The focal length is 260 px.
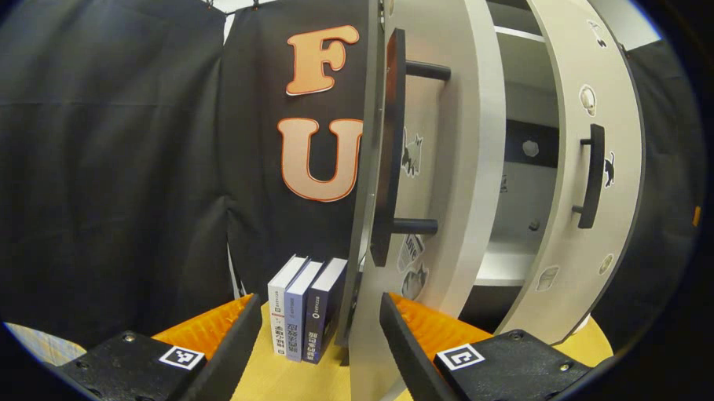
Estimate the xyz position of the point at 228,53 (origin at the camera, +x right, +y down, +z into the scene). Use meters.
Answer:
(-0.507, -0.676, 0.757)

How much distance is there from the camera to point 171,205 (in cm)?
65.0

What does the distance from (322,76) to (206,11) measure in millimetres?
632

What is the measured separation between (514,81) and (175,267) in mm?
1204

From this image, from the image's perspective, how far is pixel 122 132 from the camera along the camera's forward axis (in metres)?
0.44

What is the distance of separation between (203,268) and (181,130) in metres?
0.58

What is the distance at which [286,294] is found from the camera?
1.330 ft

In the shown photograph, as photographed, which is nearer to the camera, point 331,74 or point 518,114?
point 518,114

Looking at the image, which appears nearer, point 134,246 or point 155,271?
point 134,246

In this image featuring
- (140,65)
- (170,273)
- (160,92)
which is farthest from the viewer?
(170,273)

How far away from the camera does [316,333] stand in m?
0.43

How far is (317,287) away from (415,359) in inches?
14.07

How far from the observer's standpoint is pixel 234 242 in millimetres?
900

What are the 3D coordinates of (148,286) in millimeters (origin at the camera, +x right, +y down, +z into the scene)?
(-651, 343, 560)

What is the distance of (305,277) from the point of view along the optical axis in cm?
47.0

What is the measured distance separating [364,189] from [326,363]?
468 millimetres

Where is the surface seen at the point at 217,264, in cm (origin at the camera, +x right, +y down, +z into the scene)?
(-53.5, 30.2, 84.7)

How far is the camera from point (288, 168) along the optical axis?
2.746 ft

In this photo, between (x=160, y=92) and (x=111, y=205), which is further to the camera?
(x=160, y=92)

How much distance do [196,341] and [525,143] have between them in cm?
71.6

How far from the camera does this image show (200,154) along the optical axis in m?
0.74

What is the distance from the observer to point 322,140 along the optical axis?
2.603 feet

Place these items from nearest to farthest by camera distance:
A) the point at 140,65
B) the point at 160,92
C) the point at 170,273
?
the point at 140,65 → the point at 160,92 → the point at 170,273
